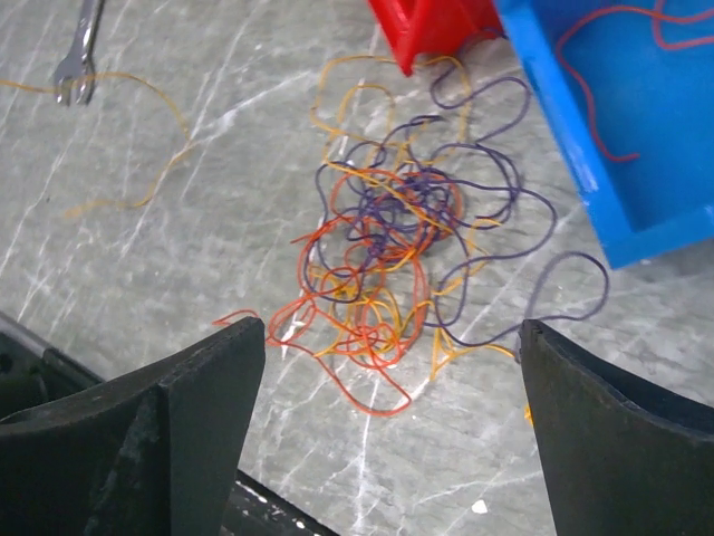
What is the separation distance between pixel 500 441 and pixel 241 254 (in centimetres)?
23.9

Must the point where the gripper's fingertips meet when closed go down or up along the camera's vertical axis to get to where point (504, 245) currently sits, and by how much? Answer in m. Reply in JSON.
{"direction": "up", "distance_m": 0.032}

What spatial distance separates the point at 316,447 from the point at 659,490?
325mm

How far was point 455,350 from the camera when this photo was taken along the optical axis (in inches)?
12.13

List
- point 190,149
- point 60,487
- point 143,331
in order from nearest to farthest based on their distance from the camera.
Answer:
1. point 60,487
2. point 190,149
3. point 143,331

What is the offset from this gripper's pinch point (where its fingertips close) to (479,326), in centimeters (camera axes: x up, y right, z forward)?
(-1.9, 6.7, 15.1)

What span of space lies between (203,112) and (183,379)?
361 mm

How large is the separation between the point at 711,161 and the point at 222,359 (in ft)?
0.84

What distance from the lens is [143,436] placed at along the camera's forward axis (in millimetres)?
86

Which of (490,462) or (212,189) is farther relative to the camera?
(212,189)

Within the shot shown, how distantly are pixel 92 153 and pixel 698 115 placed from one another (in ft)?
1.63

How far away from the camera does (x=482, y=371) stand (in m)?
0.30

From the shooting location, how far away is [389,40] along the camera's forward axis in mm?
295

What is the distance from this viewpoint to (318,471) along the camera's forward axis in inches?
14.20

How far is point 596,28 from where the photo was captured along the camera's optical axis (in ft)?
0.85

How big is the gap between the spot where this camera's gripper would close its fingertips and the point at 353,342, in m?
0.20

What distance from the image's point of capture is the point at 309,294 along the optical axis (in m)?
0.36

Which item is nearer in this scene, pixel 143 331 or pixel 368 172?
pixel 368 172

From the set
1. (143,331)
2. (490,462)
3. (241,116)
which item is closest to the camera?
(490,462)

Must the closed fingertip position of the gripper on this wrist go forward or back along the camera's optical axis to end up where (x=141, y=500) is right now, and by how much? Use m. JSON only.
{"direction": "back", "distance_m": 0.064}

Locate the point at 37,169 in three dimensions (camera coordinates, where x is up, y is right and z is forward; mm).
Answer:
(101, -325, 527)

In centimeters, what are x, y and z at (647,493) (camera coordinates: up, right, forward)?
(-3.2, 4.1, 6.4)

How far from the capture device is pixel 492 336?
11.66 inches

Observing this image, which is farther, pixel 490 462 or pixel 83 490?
pixel 490 462

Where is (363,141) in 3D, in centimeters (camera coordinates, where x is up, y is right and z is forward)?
(8.9, 0.5, 34.0)

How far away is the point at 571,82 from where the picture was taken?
0.873ft

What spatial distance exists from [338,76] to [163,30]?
190 millimetres
